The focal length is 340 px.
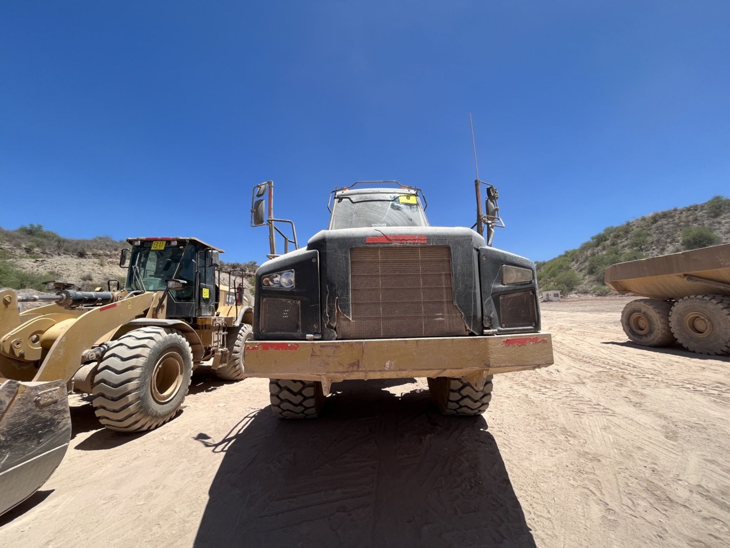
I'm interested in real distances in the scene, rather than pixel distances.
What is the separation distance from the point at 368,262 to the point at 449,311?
0.70 meters

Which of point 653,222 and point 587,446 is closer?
point 587,446

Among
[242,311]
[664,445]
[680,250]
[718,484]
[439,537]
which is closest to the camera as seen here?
[439,537]

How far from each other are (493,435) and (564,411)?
134cm

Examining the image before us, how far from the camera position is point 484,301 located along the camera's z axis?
8.22 ft

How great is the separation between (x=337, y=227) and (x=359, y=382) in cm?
312

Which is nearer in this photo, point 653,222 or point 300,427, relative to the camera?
point 300,427

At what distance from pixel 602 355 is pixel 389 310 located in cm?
726

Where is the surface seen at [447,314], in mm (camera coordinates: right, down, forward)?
(609, 300, 2490)

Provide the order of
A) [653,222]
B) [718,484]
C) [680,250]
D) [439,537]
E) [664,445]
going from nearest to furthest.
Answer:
[439,537] < [718,484] < [664,445] < [680,250] < [653,222]

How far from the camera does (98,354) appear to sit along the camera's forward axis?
4020 mm

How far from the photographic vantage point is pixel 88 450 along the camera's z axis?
3.66 m

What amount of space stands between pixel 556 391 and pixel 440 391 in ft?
7.44

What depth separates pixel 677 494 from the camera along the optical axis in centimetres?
253

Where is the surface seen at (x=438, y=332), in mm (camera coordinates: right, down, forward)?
(539, 425, 2463)

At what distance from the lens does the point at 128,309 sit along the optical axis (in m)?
4.77

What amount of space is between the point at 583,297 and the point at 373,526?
3111 cm

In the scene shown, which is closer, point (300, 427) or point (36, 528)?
point (36, 528)

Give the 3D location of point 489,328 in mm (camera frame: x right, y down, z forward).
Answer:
(917, 402, 2477)

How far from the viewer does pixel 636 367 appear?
624 centimetres

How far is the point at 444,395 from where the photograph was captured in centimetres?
395

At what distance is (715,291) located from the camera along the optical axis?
24.6ft

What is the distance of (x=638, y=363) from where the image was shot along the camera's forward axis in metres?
6.56
